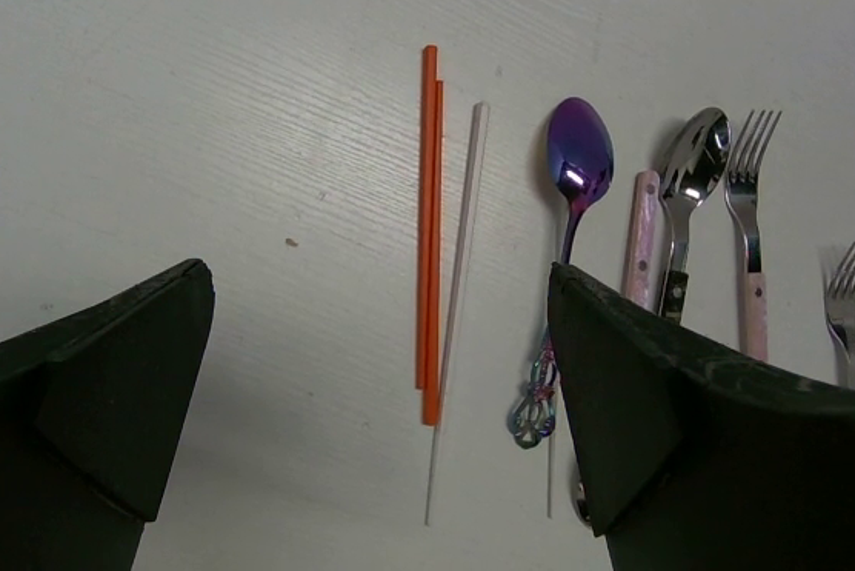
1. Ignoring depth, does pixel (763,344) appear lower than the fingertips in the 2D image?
Yes.
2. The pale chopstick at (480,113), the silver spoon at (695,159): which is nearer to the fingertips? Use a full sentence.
Of the pale chopstick at (480,113) and the silver spoon at (695,159), the one with less distance to the fingertips is the pale chopstick.
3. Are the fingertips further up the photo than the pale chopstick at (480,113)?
No.
